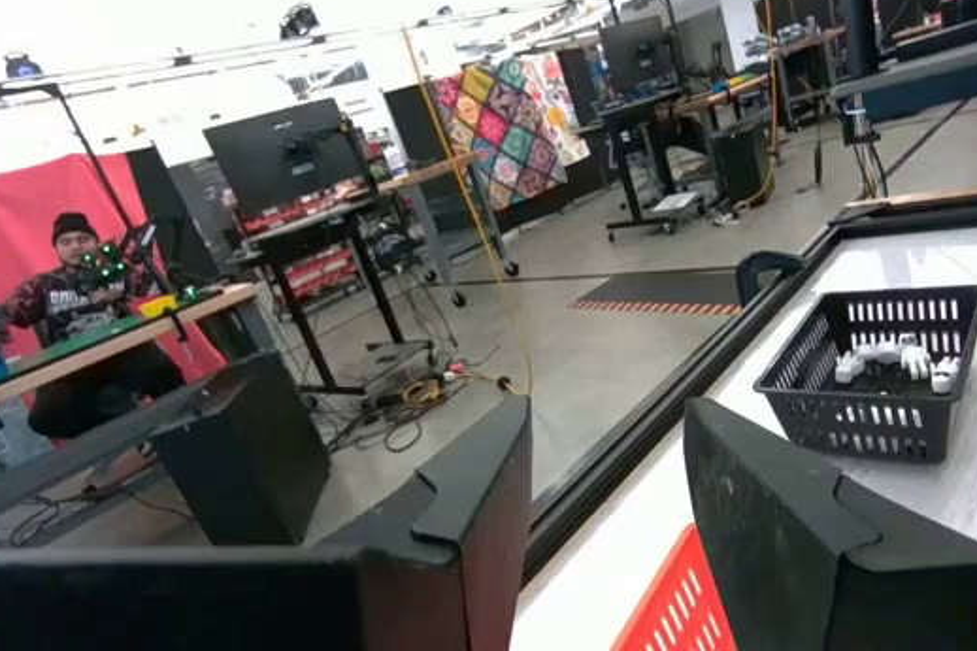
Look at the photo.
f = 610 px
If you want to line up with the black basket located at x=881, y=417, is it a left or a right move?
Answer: Right.
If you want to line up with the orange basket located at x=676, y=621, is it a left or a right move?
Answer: Right.
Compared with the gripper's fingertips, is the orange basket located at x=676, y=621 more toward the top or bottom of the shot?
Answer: Bottom.
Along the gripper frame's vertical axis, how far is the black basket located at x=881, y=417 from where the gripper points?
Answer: Down 0.115 meters.
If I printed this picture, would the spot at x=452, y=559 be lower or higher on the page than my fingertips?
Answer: Lower.
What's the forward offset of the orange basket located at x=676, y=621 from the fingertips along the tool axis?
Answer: About 0.100 meters.
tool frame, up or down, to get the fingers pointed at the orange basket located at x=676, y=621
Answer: Down.
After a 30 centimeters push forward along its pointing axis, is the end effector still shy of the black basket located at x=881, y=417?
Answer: Nope.
